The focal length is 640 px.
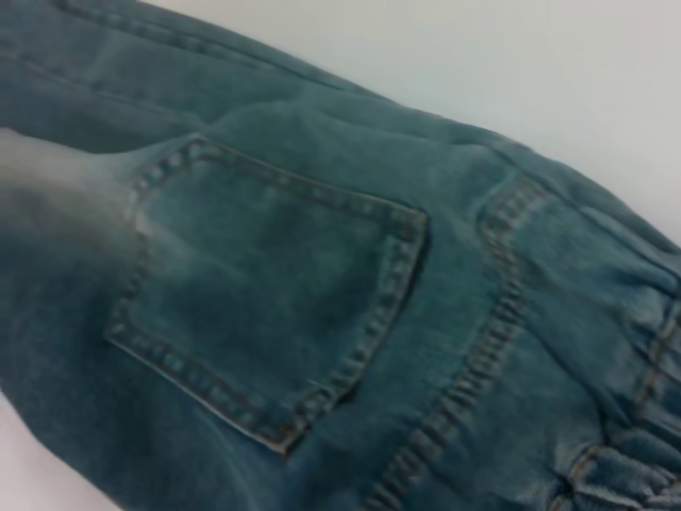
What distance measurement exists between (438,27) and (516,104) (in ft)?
0.205

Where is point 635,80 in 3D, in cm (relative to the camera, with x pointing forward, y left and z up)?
(27.3, -12.1, 7.4)

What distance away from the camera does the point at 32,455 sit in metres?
0.273

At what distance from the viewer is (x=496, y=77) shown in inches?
11.58

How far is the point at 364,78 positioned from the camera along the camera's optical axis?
1.034 ft

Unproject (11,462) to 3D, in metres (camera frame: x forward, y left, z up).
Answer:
(0.275, 0.142, -0.087)

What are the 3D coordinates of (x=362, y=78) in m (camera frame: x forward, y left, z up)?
(0.315, -0.007, 0.088)

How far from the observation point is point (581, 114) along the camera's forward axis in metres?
0.274

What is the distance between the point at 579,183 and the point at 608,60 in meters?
0.063

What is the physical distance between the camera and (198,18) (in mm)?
353

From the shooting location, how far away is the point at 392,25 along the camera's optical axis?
325 millimetres

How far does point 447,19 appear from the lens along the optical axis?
1.037ft

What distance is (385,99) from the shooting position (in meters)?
0.305

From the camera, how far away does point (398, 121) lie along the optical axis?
0.968 feet

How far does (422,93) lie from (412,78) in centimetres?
1.1

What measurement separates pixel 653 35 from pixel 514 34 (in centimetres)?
5.9
